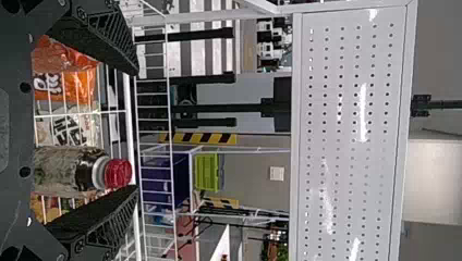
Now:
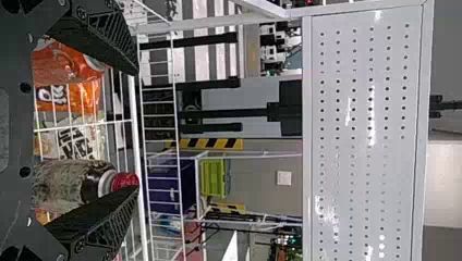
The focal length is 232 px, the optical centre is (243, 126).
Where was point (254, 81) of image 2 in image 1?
[249, 76]
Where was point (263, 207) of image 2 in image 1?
[255, 202]
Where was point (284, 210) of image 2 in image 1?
[277, 205]
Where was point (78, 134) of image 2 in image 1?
[73, 123]
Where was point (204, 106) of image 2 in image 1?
[199, 100]
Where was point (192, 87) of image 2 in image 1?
[187, 82]
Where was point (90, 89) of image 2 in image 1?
[85, 80]
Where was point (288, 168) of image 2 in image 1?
[280, 163]
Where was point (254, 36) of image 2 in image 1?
[251, 32]
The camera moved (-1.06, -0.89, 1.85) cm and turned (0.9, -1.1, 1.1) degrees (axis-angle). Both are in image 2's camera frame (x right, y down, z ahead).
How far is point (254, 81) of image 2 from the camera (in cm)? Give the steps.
In image 1: (249, 76)
Lens distortion: small
With the camera's turn undone = (249, 76) rotated by (-0.9, 1.1, -1.1) degrees = (253, 80)
Shift in x = 253 - 254 = -1 px, too small to triangulate
Estimated depth ≈ 217.6 cm
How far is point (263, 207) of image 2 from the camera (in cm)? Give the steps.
In image 1: (255, 202)
Lens distortion: small
With the camera's turn undone = (255, 202) rotated by (-0.9, 1.1, -1.1) degrees = (261, 206)
Shift in x = 261 - 263 = -2 px, too small to triangulate
Estimated depth ≈ 204.8 cm
